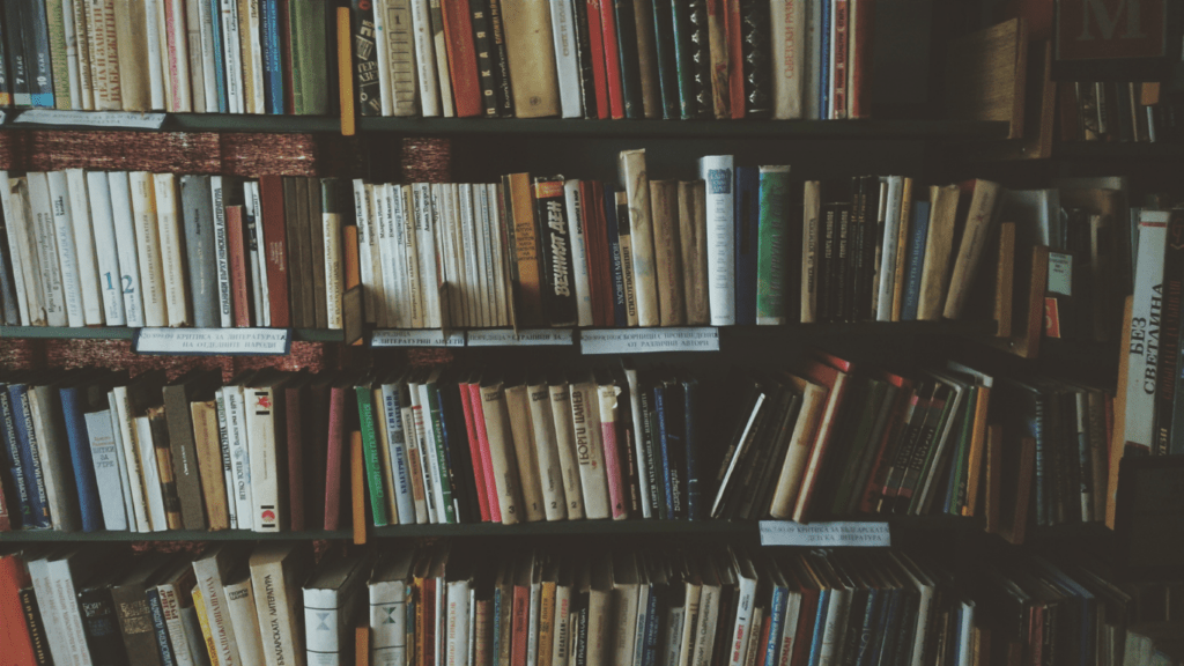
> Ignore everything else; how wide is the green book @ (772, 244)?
about 38 mm
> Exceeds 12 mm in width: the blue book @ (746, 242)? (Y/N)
Y
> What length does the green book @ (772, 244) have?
about 214 mm
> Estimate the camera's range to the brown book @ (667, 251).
about 1034 mm
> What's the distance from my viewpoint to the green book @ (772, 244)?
about 1034 mm
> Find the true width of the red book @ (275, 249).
about 30 mm
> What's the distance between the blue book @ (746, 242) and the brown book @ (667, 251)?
about 109 mm
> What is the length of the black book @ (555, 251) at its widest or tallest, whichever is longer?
about 200 mm
